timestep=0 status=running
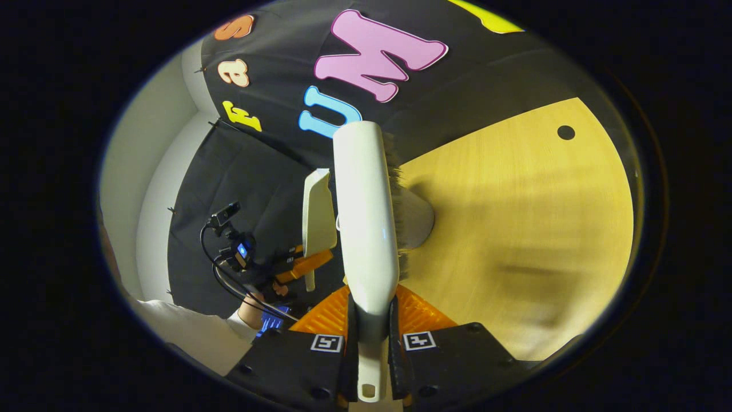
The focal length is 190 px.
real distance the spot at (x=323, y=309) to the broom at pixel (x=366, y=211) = 7.5 cm
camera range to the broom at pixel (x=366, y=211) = 10.9 cm
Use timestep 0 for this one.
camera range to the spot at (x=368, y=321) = 10.2 cm
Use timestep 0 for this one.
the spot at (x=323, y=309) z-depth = 9.6 cm
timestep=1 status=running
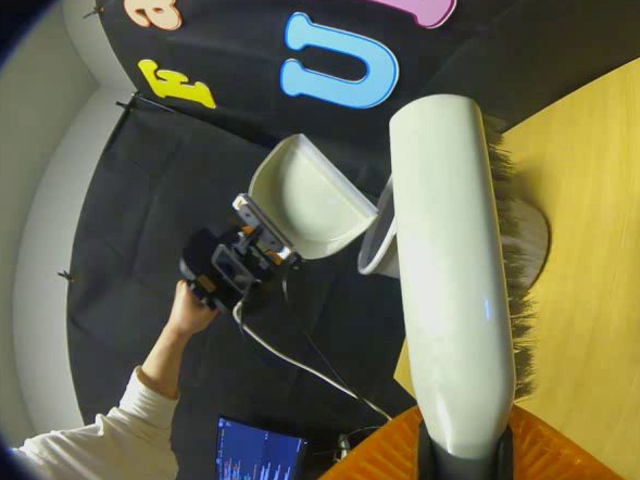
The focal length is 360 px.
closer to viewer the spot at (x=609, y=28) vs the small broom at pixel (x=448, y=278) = The small broom at pixel (x=448, y=278)
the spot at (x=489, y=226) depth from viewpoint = 9.7 cm
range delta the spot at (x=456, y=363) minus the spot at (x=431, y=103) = -2.0 cm
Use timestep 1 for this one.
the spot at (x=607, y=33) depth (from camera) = 35.9 cm
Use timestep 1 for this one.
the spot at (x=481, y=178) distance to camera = 10.1 cm
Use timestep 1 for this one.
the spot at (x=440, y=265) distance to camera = 10.0 cm
